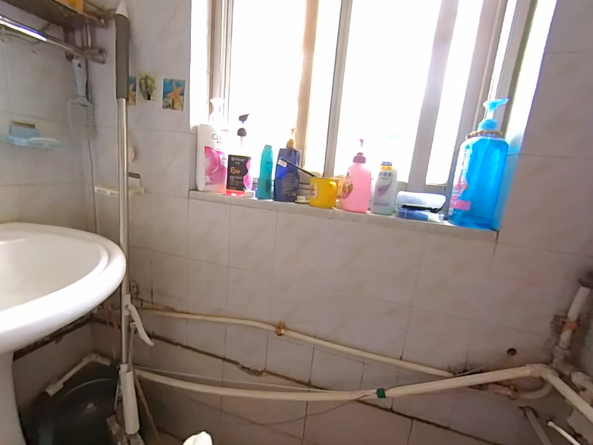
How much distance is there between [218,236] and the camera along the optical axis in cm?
84.3

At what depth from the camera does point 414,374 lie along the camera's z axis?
0.74m

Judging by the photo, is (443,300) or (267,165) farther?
(267,165)

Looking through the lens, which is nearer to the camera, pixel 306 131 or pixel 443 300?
pixel 443 300

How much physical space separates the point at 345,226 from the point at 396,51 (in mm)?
501

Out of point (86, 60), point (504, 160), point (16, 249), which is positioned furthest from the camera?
point (86, 60)

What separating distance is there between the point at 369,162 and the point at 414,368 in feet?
1.93

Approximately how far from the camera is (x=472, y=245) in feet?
2.08

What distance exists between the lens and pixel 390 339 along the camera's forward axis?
29.53 inches

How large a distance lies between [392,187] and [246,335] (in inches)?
25.44

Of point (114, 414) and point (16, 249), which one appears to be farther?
point (114, 414)

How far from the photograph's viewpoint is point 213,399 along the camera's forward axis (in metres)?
0.93

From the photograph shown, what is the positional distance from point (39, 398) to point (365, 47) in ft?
4.86

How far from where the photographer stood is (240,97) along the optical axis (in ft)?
2.83

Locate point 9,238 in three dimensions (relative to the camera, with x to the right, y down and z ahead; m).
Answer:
(-0.729, 0.042, 0.685)

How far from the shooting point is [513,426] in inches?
27.21

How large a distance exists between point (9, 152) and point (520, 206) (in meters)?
1.36

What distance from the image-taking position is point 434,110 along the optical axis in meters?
0.71

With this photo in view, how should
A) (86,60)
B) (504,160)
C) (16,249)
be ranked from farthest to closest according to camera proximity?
(86,60)
(16,249)
(504,160)

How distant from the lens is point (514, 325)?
2.127ft

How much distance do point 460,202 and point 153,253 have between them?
0.94m

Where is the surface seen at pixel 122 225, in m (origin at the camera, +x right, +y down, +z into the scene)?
(-0.517, 0.009, 0.800)

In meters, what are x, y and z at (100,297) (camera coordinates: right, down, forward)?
(-0.415, 0.158, 0.571)
